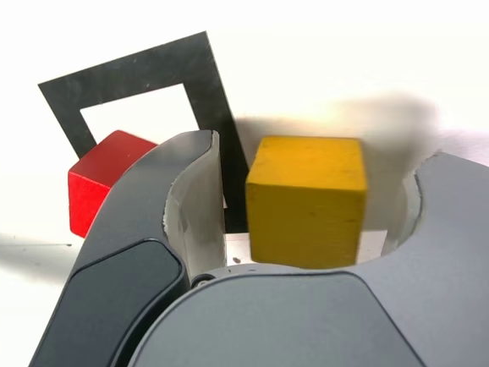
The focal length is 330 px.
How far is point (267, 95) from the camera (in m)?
0.139
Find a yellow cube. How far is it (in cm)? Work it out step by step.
Position in the image: (308, 200)
Edge pixels: (246, 200), (366, 204)
Size in pixels = sqrt((366 - 246)^2 + (204 - 200)^2) = 120 px
Real size ≈ 3.9 cm
Depth = focal length * real size / size in pixels = 330 * 3.9 / 120 = 10.7 cm
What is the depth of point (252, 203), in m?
0.119
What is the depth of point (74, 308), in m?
0.064
